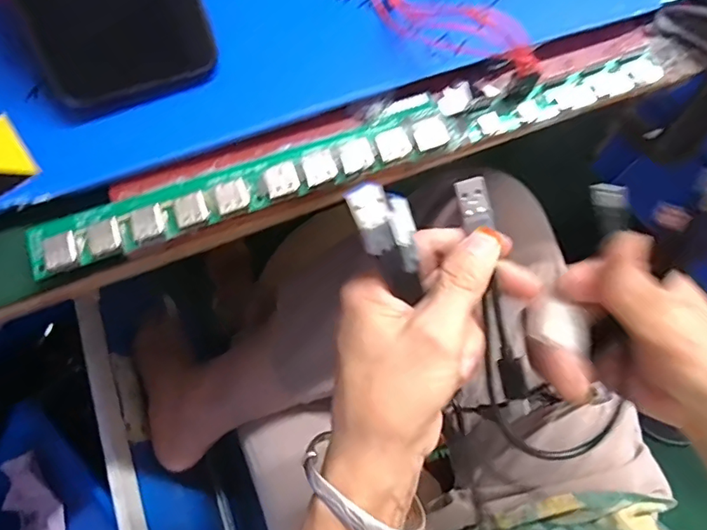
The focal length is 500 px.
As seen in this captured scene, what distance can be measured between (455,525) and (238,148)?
0.33 metres

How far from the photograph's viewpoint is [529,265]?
376 millimetres

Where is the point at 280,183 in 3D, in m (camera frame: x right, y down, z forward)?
(-0.033, -0.037, 0.227)

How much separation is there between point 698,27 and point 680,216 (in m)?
0.11

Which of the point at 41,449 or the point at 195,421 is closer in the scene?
the point at 195,421

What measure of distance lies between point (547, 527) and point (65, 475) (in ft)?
1.55

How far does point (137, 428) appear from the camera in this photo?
0.49 metres

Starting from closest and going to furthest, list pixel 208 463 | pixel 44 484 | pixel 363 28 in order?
pixel 363 28 < pixel 44 484 < pixel 208 463

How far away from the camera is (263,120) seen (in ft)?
0.80

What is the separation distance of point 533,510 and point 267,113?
1.099 ft

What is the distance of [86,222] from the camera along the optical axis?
0.23m

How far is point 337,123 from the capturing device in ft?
0.80

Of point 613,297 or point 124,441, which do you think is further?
point 124,441

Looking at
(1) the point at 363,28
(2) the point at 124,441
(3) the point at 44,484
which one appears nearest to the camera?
(1) the point at 363,28

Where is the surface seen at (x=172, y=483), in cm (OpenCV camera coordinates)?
(-18.4, 22.2, 50.9)

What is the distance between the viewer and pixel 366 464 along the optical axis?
0.19 m

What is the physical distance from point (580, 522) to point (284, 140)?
350 mm

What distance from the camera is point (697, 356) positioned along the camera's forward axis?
0.20 meters

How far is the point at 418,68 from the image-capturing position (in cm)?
24.3

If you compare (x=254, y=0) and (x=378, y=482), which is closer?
(x=378, y=482)

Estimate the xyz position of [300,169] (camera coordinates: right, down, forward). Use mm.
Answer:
(-24, -44, 231)

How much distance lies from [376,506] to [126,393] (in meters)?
0.38

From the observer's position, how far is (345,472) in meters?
0.20
